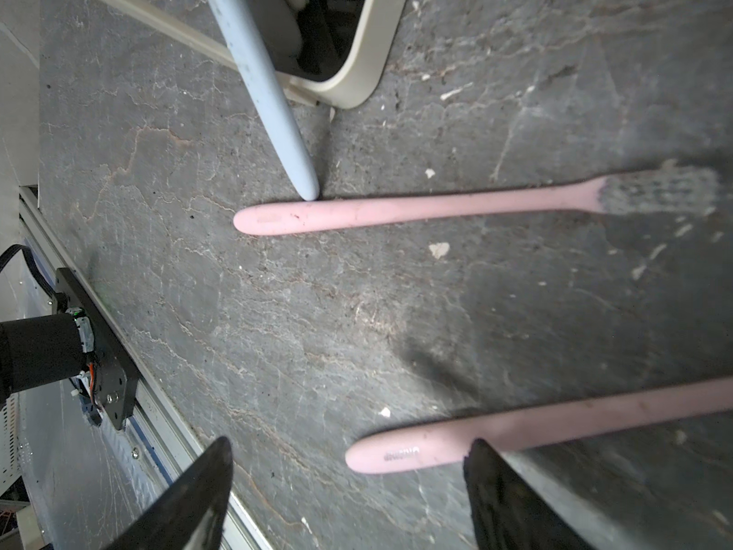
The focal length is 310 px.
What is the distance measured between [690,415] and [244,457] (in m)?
0.21

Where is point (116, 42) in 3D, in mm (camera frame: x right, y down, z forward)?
(-203, -176, 242)

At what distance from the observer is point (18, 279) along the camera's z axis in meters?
0.47

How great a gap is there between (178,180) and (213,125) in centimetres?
5.1

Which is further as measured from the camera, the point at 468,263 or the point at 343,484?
the point at 343,484

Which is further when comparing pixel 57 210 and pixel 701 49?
pixel 57 210

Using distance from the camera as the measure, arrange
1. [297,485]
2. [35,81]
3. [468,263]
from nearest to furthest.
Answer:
1. [468,263]
2. [297,485]
3. [35,81]

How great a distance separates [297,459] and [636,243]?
0.18 m

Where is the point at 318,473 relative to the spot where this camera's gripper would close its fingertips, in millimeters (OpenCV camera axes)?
(-23, 48, 69)

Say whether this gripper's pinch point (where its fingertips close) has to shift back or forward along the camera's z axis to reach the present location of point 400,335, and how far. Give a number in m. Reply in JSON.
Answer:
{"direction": "forward", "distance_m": 0.037}

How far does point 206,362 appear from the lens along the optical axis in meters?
0.21

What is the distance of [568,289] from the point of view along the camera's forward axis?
0.329 ft

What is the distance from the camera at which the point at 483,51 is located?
0.11 metres

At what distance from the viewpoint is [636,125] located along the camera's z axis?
0.292ft

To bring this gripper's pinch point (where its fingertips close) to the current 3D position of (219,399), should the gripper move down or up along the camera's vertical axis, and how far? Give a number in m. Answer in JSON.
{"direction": "down", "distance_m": 0.029}

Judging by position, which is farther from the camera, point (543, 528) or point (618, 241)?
point (618, 241)

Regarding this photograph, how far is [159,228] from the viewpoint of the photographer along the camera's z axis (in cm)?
23.1

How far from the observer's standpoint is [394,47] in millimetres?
123

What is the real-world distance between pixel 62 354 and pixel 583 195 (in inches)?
16.30

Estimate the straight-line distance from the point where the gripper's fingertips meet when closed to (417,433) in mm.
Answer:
40

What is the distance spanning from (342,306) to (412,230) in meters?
0.05

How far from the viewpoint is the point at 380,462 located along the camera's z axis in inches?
5.27

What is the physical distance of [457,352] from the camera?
12.0 centimetres

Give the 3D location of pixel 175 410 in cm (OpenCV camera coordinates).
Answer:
(-15.5, 10.2, 24.2)

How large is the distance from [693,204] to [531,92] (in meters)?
0.05

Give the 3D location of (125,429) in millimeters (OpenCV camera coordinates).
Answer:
(-236, 140, 290)

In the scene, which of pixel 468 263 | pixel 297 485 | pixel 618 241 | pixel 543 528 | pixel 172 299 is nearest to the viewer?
pixel 543 528
